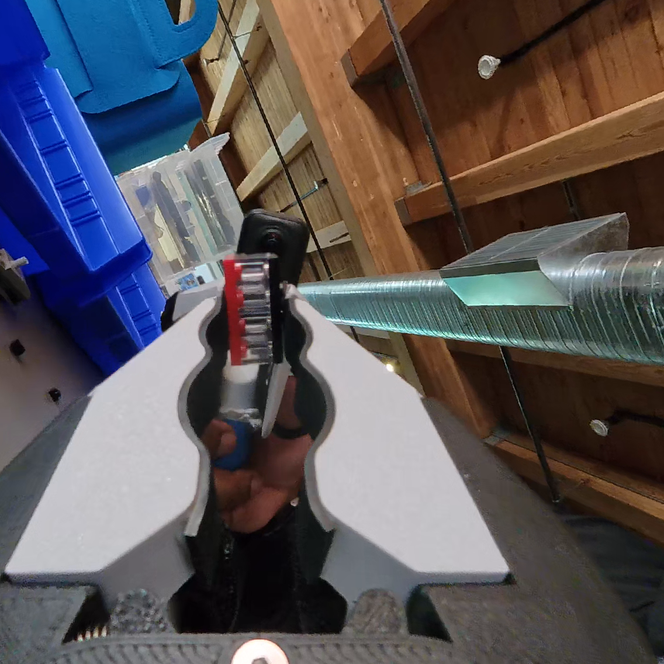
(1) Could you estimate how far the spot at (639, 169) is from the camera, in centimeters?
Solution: 275.7 centimeters
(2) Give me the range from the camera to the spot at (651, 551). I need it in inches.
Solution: 13.7 inches
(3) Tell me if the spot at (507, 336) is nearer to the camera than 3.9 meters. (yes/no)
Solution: Yes
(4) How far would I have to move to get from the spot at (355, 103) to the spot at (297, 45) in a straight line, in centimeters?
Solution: 64.6 centimeters
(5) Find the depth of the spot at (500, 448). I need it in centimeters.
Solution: 445.9 centimeters
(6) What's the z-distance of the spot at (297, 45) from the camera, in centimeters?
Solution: 389.8 centimeters
